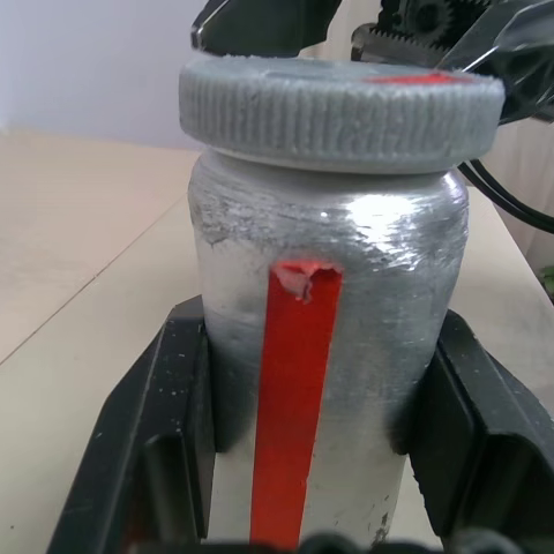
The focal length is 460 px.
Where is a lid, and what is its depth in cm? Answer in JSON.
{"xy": [338, 110], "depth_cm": 5.3}
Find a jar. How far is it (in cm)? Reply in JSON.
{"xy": [329, 278], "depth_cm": 5.8}
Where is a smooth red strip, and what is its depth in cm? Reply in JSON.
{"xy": [291, 427], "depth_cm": 6.8}
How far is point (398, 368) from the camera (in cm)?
6.6
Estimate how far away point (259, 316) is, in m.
0.064
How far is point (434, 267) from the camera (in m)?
0.062
